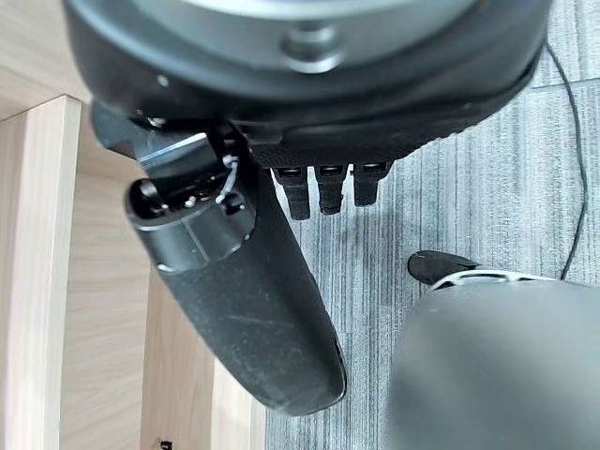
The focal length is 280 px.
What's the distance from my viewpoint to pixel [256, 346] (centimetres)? ~8.3 cm
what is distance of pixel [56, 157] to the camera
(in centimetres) ~32.1 cm
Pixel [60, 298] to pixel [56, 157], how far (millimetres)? ~159 mm
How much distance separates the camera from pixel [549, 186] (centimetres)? ~48.3 cm
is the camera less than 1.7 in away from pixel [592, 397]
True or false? false
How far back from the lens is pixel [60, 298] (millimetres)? ~320 mm
